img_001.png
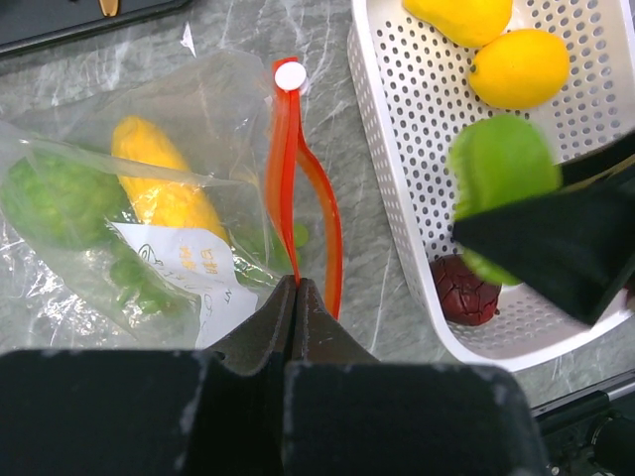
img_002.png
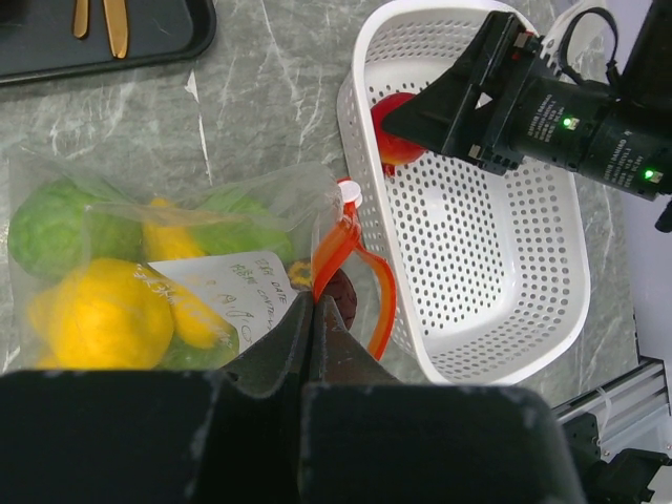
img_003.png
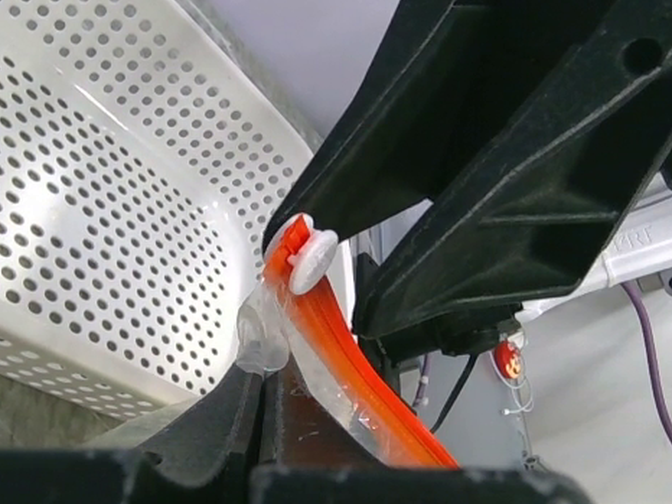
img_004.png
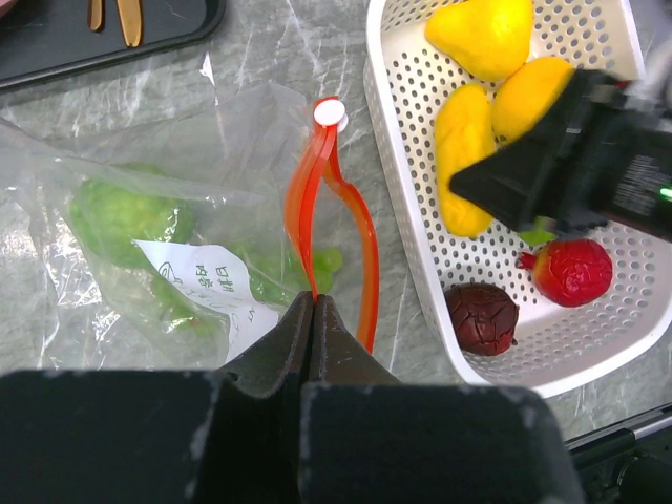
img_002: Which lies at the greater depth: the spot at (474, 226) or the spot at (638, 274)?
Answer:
The spot at (638, 274).
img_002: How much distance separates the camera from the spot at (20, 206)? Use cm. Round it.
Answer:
~28 cm.
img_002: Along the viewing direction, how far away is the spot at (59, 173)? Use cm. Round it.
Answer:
~31 cm.
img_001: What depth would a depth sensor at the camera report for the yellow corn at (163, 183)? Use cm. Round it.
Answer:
~27 cm.
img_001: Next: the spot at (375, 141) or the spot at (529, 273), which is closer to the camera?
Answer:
The spot at (529, 273).
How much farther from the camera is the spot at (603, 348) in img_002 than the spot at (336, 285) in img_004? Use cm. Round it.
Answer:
22 cm.
